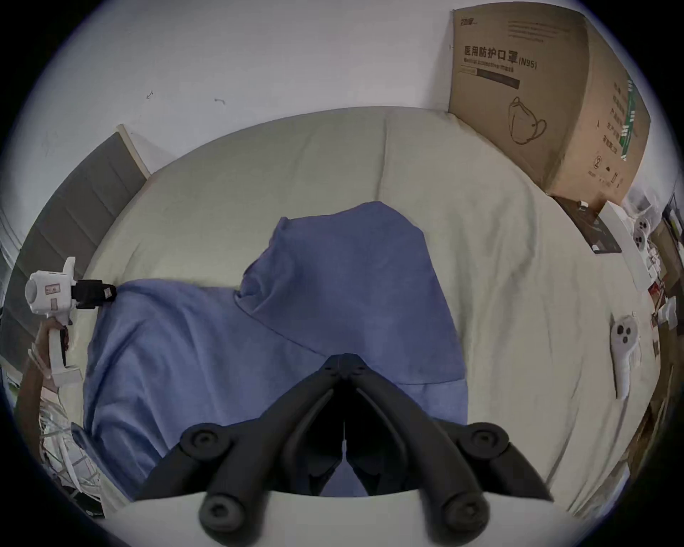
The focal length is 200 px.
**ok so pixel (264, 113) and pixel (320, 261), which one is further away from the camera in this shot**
pixel (264, 113)

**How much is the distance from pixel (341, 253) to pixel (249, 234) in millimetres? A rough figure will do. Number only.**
132

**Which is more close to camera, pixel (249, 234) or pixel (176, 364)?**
pixel (176, 364)

